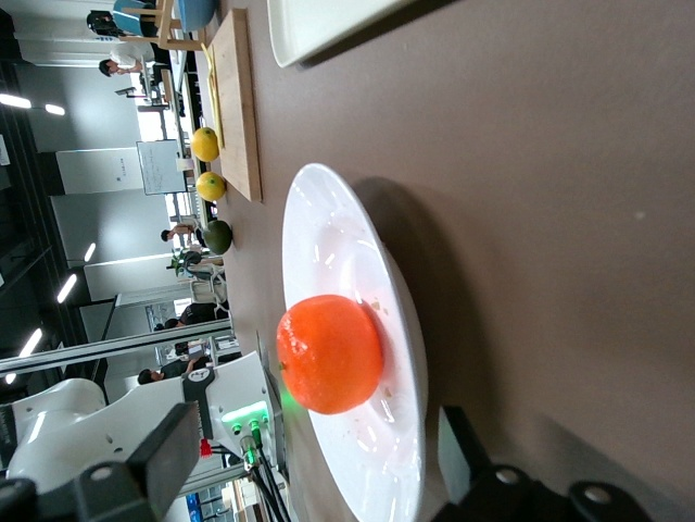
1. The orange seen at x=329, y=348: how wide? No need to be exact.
approximately 0.06 m
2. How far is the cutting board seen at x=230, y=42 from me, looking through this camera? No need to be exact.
approximately 0.55 m
